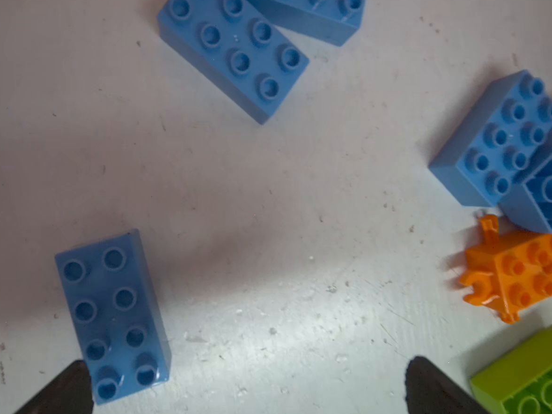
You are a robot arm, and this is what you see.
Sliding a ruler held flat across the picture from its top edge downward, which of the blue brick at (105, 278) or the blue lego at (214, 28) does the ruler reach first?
the blue lego
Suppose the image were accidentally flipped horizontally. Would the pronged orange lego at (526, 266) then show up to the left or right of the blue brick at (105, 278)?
left
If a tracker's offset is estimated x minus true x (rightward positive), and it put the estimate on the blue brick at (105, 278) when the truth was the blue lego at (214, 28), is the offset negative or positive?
negative
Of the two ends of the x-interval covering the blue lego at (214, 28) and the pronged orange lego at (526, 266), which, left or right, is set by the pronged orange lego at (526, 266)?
right
